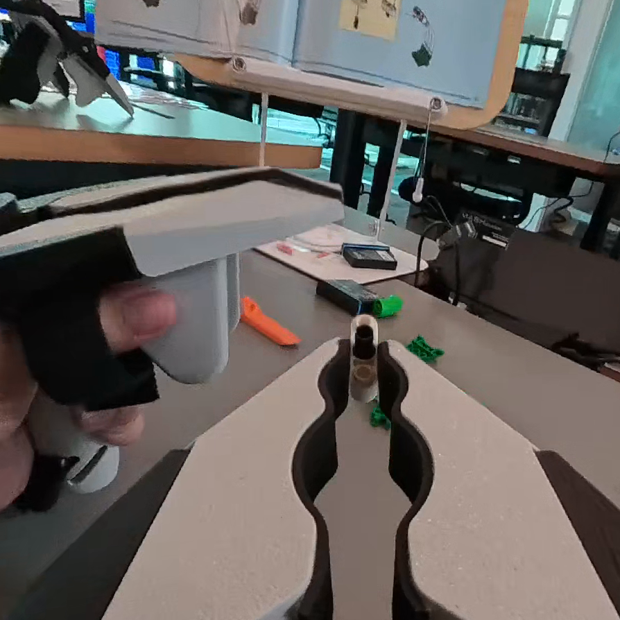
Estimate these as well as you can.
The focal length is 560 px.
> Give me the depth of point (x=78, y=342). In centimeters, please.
16.6 cm
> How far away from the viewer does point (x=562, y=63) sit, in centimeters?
377.1 cm
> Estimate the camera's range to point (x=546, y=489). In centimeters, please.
8.0 cm
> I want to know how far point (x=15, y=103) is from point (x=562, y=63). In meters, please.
3.852 m
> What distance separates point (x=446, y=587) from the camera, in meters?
0.066 m
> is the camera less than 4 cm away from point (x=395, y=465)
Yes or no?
no
